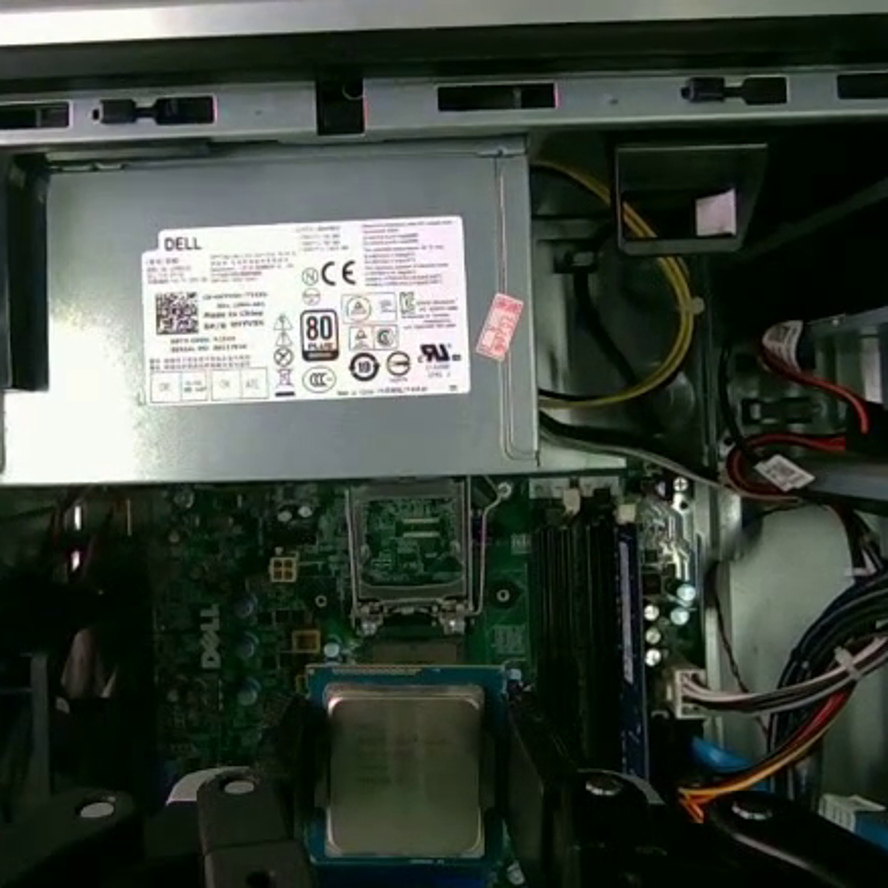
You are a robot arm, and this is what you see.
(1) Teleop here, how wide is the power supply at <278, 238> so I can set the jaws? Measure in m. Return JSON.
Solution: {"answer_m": 0.079}
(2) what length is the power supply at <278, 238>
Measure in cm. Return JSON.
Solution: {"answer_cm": 11.5}
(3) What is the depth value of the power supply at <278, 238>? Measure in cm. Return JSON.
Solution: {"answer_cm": 19.3}
